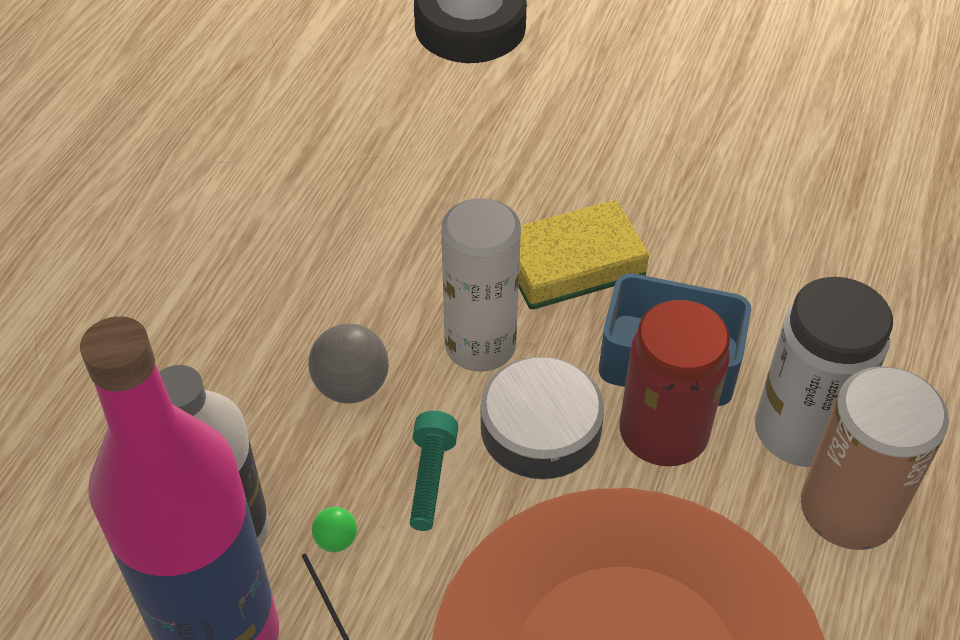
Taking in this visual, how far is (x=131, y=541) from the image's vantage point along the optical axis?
643mm

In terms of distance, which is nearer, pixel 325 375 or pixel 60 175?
pixel 325 375

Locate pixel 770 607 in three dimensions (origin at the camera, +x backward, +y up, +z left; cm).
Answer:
(-80.8, -18.2, -18.3)

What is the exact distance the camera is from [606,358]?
2.996 ft

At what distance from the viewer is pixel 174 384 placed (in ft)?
2.396

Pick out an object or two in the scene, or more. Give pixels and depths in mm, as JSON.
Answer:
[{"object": "bottle", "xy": [172, 501], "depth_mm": 633}, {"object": "sponge", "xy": [578, 254], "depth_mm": 974}]

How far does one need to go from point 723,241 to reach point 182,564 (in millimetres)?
533

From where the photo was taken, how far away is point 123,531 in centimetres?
64.1

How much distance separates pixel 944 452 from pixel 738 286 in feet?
0.644

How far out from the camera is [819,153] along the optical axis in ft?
3.549

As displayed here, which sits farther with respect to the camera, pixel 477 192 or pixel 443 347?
pixel 477 192

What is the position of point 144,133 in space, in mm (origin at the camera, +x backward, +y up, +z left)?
(-1095, 160, 287)

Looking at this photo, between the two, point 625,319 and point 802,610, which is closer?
point 802,610

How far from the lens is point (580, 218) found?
3.270 ft

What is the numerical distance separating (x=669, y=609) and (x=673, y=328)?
0.179 m

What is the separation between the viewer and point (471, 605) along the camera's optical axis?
80.8cm

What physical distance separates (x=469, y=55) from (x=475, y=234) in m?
0.349

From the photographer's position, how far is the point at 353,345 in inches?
34.75
